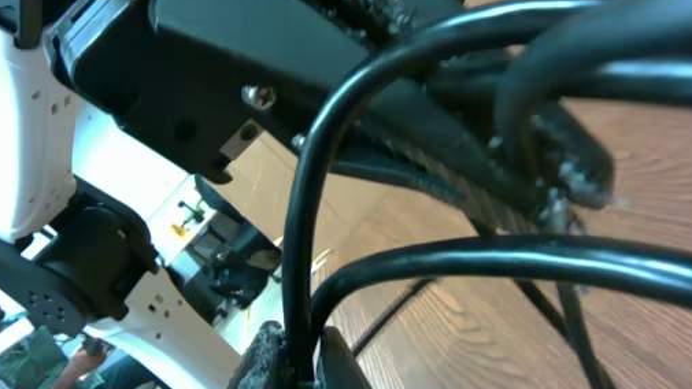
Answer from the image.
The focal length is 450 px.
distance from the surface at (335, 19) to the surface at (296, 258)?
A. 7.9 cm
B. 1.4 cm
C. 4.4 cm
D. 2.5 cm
C. 4.4 cm
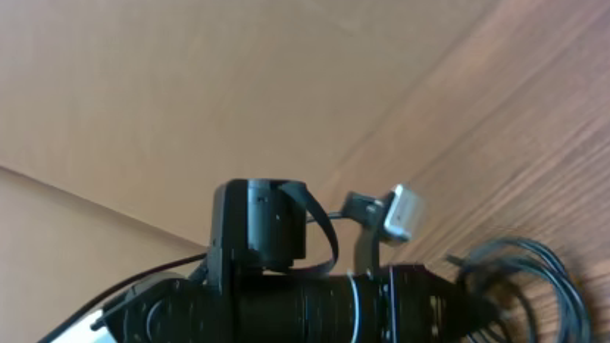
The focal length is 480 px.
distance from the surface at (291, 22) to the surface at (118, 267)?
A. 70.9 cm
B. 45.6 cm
A. 70.9 cm
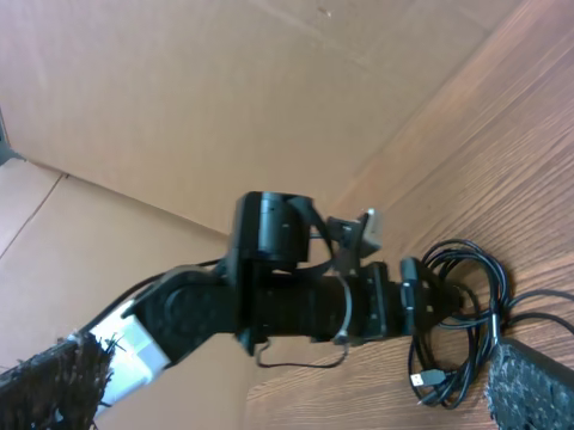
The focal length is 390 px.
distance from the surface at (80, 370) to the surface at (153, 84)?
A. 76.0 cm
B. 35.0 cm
A. 76.0 cm
